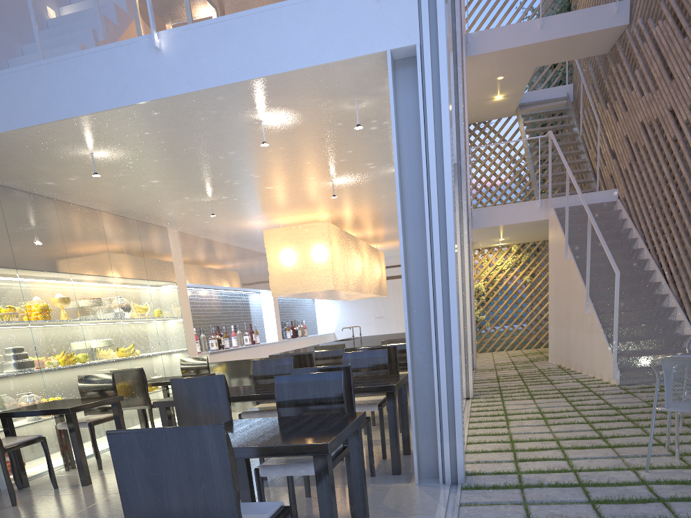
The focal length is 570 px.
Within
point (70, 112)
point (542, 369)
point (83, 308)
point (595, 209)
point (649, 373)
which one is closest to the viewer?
point (70, 112)

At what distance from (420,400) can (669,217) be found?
3.23 m

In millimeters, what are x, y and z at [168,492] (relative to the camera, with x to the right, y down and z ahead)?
(-266, 328, 790)

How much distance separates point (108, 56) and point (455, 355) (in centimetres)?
137

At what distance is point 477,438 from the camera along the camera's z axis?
2.35m

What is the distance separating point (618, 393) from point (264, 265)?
3469mm

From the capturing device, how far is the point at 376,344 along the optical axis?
3.99 m

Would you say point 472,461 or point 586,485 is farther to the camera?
point 472,461

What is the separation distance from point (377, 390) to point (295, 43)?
997 mm

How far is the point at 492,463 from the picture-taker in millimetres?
1949

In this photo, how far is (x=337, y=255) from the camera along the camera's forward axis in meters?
4.17

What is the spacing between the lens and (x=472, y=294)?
538cm

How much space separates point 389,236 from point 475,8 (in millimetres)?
3367

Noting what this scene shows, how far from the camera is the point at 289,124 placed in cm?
236

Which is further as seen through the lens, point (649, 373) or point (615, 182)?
point (615, 182)

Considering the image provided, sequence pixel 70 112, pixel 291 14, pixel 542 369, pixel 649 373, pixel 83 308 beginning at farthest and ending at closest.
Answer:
pixel 542 369 > pixel 649 373 > pixel 83 308 > pixel 70 112 > pixel 291 14

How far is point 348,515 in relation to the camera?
1.49 metres

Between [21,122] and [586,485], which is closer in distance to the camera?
[586,485]

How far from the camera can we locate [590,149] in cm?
624

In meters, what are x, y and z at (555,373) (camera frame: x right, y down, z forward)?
(1.63, 0.84, 4.44)

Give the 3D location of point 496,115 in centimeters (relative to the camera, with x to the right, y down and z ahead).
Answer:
(167, -145, 734)

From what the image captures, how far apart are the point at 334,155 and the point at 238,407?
1.92 meters

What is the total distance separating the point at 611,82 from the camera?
571cm
